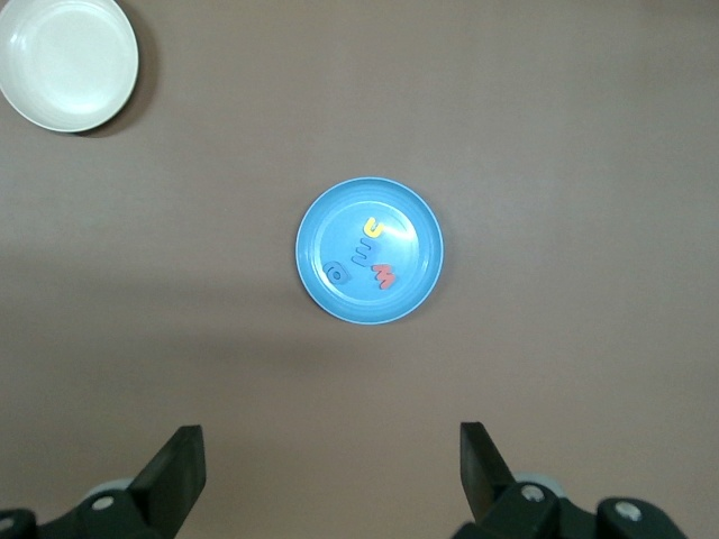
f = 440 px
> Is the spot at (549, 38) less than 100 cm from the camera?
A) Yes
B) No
A) Yes
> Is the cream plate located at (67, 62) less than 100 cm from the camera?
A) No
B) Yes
B) Yes
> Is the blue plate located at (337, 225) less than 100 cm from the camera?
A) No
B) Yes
B) Yes
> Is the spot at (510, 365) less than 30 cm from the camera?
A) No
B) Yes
A) No
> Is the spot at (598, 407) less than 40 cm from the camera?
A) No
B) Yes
A) No
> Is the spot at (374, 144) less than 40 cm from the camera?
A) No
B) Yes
A) No
